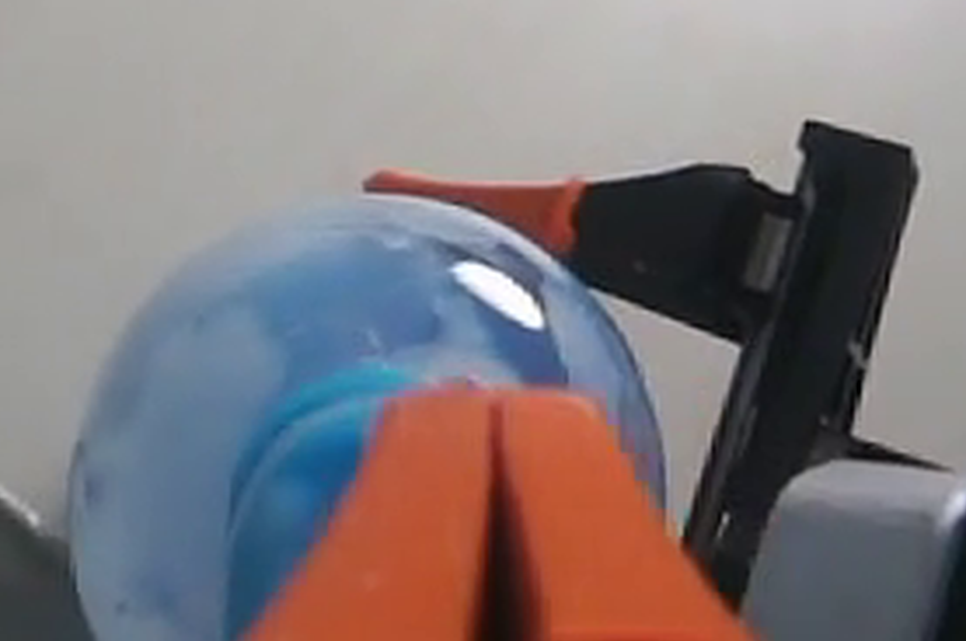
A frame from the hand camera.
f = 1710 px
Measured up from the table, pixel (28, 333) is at 0.0 cm.
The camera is 40.5 cm above the table.
